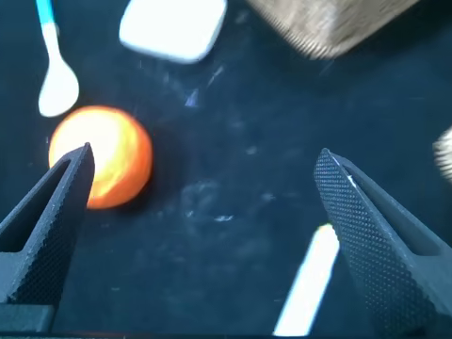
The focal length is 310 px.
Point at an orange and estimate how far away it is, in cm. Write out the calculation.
Location: (99, 125)
Opposite edges: (68, 116), (139, 192)
Size in the image = √((139 − 68)² + (192 − 116)²) = 104 px
Actual size ≈ 7.8 cm
Depth = focal length × actual size / size in the image = 310 × 7.8 / 104 = 23.2 cm
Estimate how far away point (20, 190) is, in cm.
27.4
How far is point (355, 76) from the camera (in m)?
0.234
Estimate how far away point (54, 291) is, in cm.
8.6
